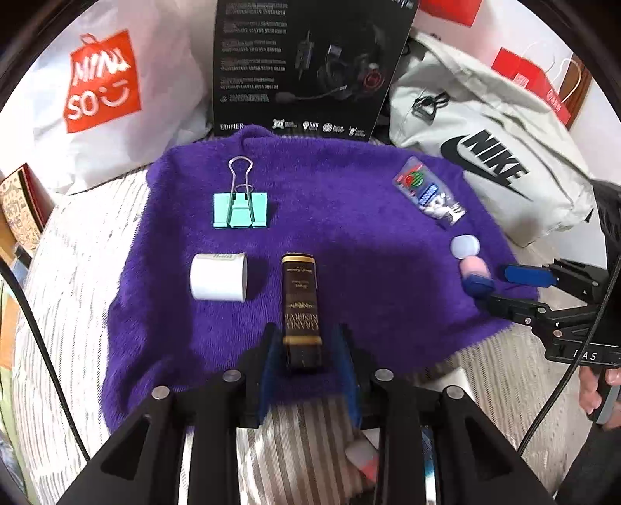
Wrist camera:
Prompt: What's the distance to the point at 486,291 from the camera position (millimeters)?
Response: It's roughly 168 mm from the lens.

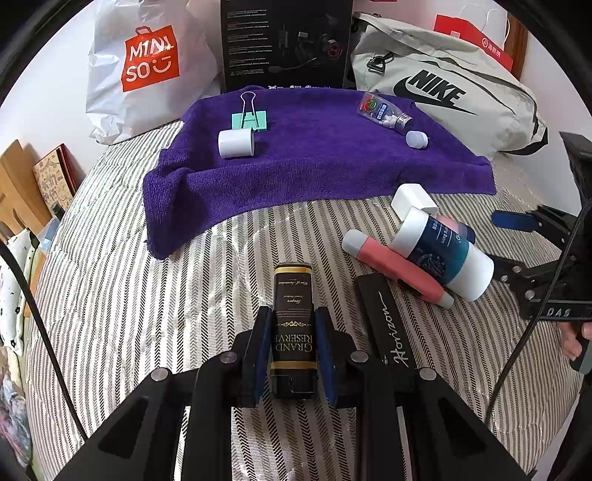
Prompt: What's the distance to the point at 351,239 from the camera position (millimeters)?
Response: It's roughly 143 mm from the lens.

